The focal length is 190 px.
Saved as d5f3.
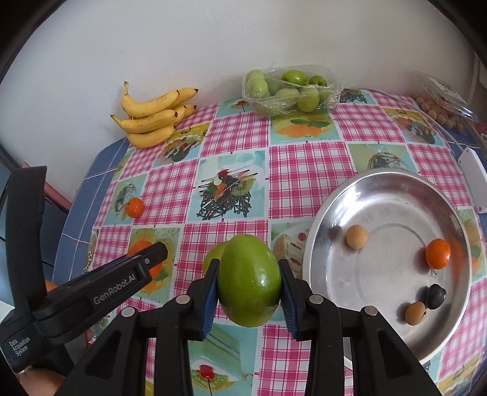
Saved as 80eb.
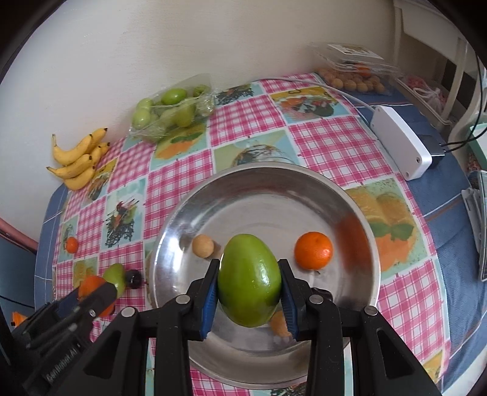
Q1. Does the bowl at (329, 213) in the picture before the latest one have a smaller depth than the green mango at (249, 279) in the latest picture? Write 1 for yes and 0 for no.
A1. 0

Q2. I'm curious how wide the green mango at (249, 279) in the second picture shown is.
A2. 3.4 cm

